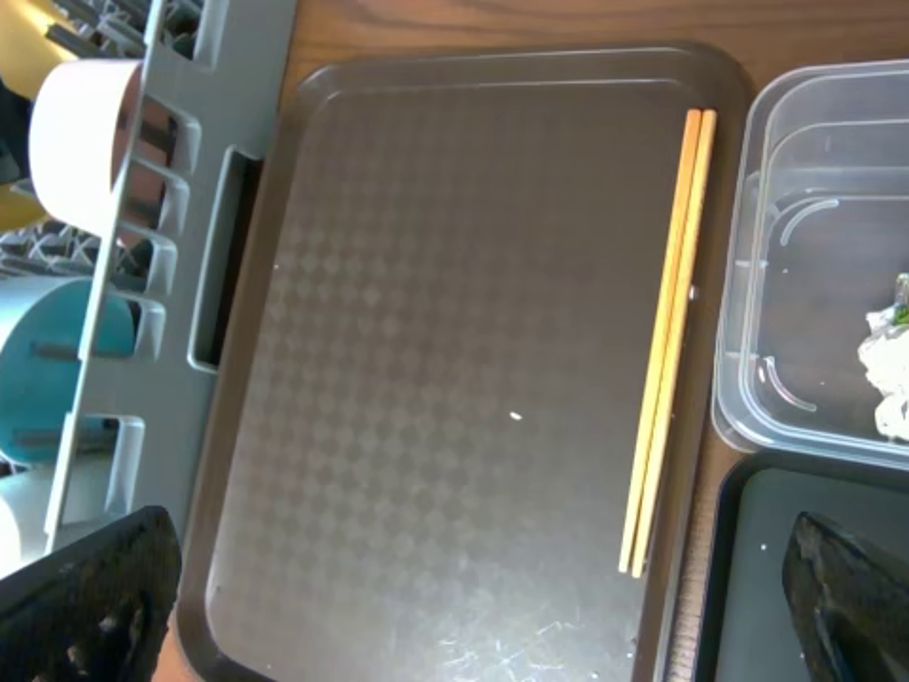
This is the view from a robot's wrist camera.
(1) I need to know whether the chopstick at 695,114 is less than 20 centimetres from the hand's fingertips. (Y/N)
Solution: N
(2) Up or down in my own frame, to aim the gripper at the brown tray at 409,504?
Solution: down
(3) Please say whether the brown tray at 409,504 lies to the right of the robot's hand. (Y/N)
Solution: N
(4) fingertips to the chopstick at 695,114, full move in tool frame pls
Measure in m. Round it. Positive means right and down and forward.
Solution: [0.11, -0.04, 0.27]
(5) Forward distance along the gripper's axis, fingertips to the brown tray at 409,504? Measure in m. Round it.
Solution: 0.21
